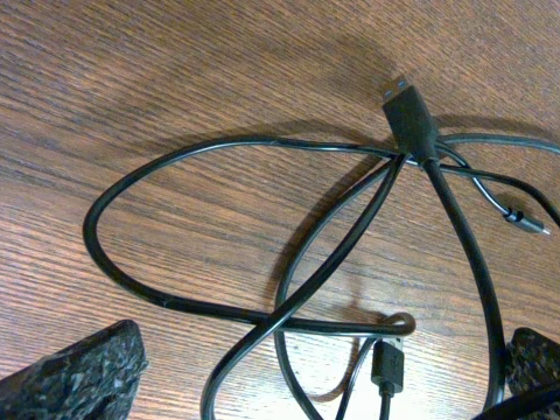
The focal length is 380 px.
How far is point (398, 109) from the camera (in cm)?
15.3
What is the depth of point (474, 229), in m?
0.19
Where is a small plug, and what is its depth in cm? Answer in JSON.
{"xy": [387, 368], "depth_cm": 17.3}
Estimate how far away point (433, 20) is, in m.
0.16
